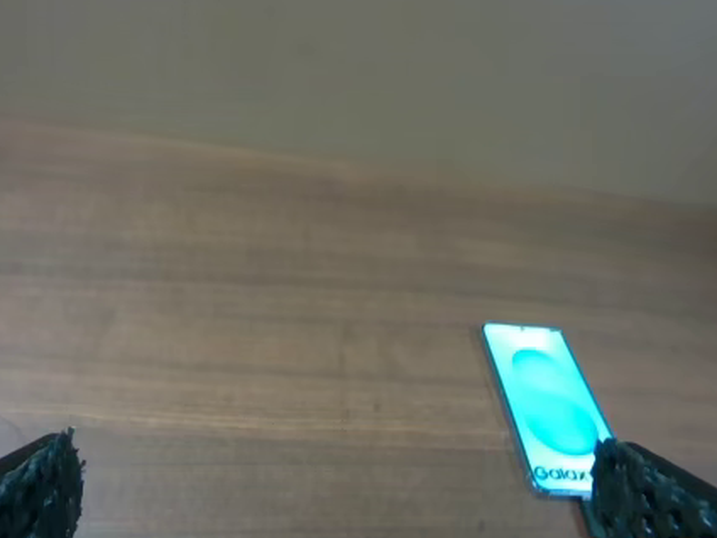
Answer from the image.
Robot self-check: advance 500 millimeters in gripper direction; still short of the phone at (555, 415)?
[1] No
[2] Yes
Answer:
[1]
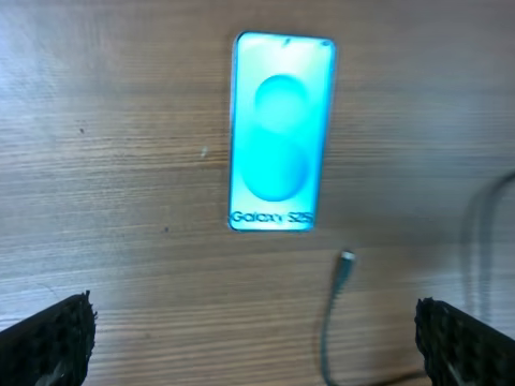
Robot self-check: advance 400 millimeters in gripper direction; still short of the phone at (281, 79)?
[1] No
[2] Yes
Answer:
[1]
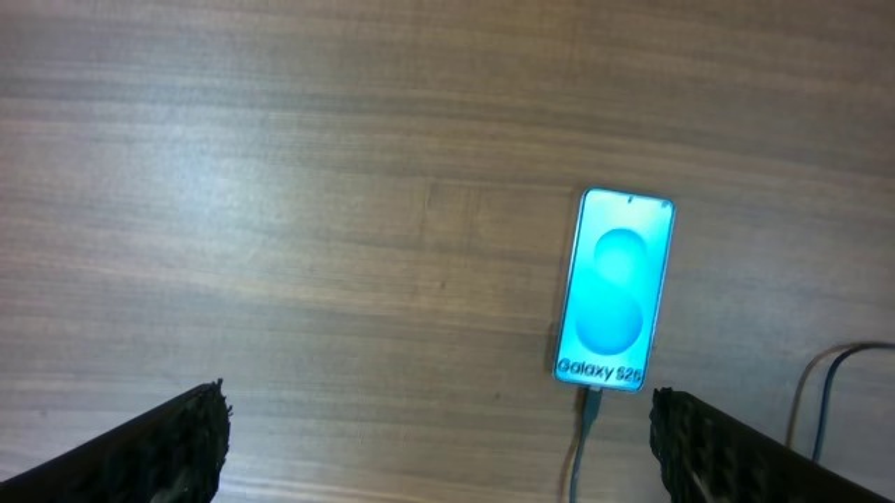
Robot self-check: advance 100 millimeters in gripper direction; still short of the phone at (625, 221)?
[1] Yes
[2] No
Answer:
[1]
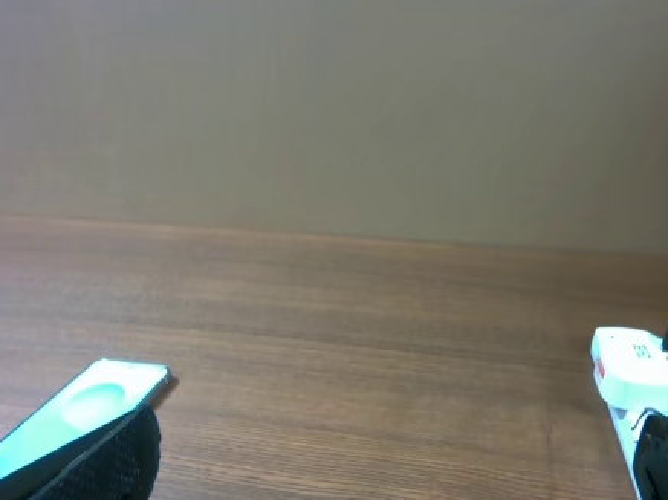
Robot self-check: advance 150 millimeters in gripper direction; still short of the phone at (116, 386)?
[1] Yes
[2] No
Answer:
[1]
